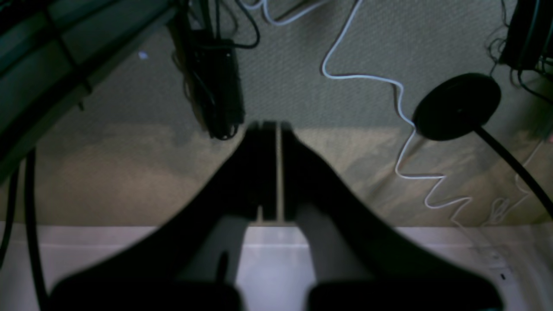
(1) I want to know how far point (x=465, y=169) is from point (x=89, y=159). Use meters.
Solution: roughly 1.308 meters
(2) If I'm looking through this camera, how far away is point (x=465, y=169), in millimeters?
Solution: 871 millimeters from the camera.
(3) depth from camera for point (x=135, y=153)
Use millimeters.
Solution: Looks like 747 millimeters.
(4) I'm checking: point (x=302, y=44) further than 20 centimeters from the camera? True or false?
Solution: true
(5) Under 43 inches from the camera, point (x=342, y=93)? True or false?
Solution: true
